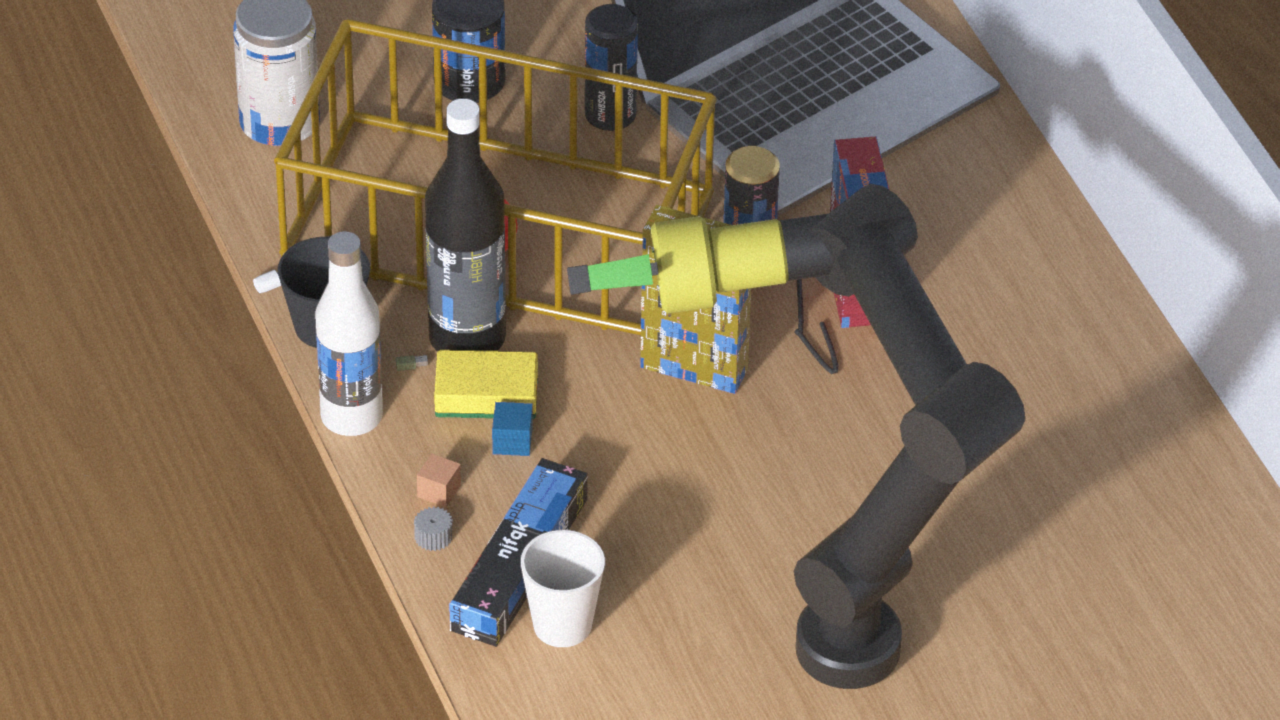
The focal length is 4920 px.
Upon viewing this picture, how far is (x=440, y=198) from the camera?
466.8cm

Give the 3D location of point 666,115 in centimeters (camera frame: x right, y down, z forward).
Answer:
(2.6, -24.4, 490.3)

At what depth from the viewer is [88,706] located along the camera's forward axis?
5.578 metres

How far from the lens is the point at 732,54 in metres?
5.095

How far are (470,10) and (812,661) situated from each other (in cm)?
86.2

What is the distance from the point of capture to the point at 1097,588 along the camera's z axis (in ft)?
15.117

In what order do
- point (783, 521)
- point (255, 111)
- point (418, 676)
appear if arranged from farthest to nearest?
point (418, 676), point (255, 111), point (783, 521)

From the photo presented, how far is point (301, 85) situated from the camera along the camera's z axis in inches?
195.12

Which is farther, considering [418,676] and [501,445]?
[418,676]

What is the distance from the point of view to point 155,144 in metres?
6.219

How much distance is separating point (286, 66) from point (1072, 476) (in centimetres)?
89.6

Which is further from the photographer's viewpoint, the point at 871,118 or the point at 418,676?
the point at 418,676

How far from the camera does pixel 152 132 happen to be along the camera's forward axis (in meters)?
6.235

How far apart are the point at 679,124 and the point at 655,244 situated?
535 mm

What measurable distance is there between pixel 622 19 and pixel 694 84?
0.482 feet

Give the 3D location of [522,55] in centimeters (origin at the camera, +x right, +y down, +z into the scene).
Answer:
(-11.7, -30.3, 490.5)

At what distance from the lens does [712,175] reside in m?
4.947
